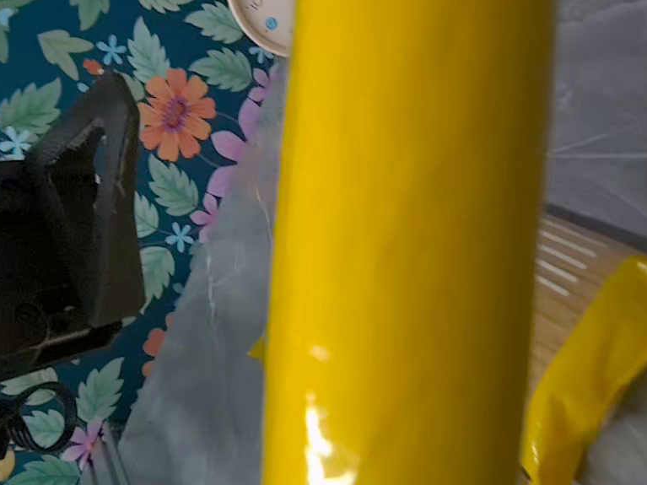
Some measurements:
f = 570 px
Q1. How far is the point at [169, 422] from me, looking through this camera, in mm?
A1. About 528 millimetres.

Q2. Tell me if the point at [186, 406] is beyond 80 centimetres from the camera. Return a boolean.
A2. False

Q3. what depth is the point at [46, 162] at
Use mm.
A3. Maybe 196 millimetres.

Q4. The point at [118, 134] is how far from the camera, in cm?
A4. Roughly 16.2 centimetres from the viewpoint.

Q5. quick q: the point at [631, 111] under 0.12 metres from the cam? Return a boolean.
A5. False

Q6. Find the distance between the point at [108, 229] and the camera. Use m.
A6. Roughly 0.175 metres from the viewpoint.

